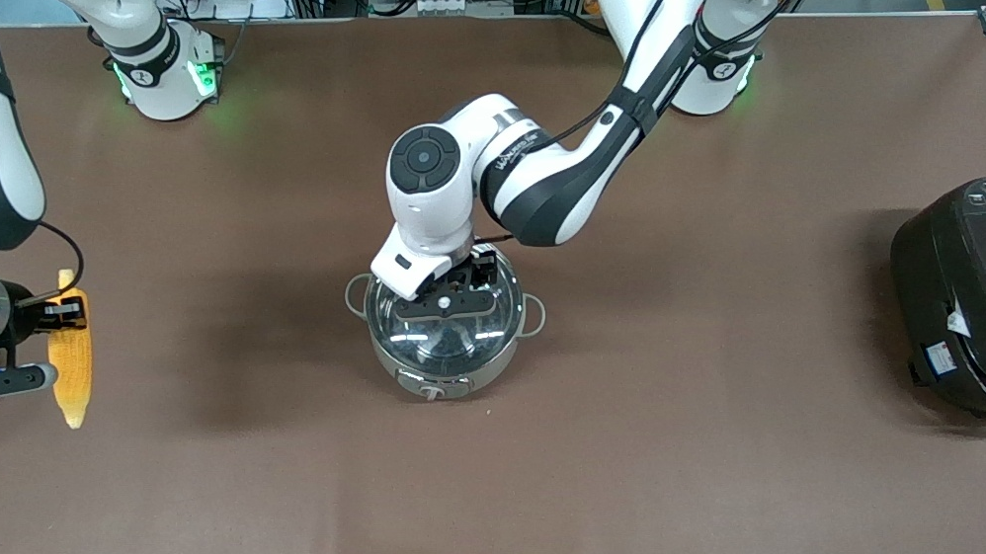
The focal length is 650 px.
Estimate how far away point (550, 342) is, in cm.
110.4
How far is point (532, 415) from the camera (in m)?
1.063
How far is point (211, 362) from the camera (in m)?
1.110
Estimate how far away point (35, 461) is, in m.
1.056
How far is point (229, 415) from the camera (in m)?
1.078
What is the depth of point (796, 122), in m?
1.253
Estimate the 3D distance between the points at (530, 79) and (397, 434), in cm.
74.6
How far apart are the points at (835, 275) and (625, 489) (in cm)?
54.8
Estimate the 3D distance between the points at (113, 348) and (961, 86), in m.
1.678
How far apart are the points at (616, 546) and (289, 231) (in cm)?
76.7
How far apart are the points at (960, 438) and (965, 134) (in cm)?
60.7
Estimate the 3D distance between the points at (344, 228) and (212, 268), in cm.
24.6
